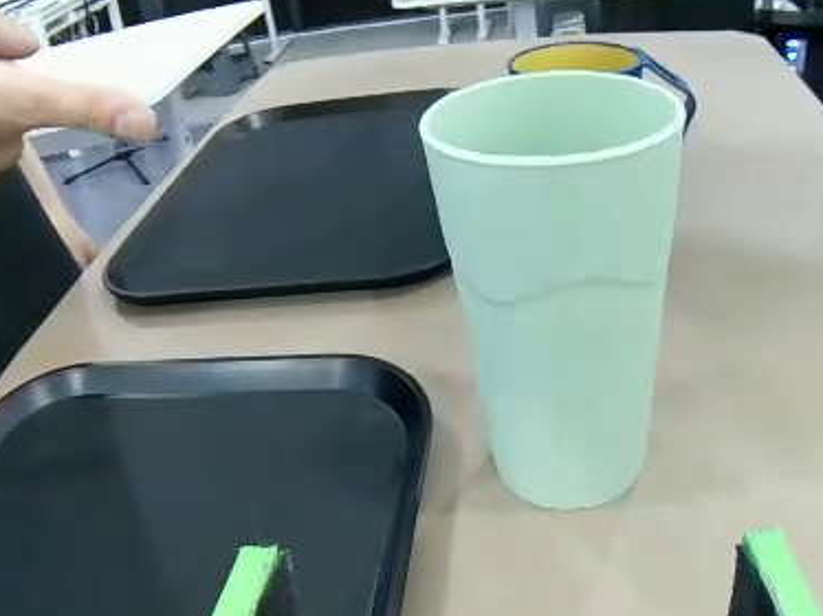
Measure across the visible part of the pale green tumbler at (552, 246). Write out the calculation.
Physical size ≈ 17.0 cm
Endpoints: (552, 73), (552, 507)
Apparent size = 507 − 73 = 434 px
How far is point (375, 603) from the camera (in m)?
0.279
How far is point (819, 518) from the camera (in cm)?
30.1
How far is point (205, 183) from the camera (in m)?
0.626
